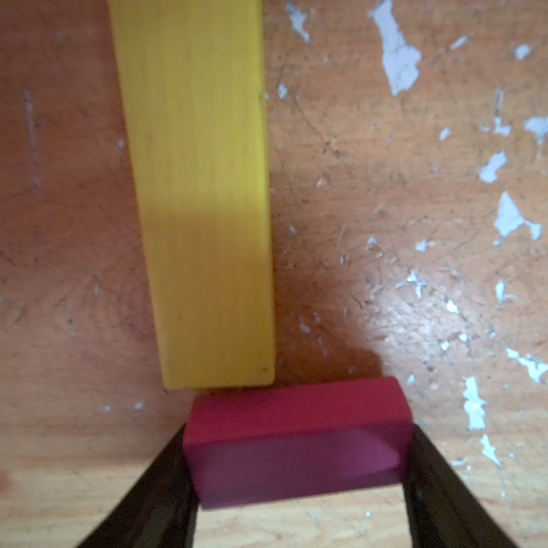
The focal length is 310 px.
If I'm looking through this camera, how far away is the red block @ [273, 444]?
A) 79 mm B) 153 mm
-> A
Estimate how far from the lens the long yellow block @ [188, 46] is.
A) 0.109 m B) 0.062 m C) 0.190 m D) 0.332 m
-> B
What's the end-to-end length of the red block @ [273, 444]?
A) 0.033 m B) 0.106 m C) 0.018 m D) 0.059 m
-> D
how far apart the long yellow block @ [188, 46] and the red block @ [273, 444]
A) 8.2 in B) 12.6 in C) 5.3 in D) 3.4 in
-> D
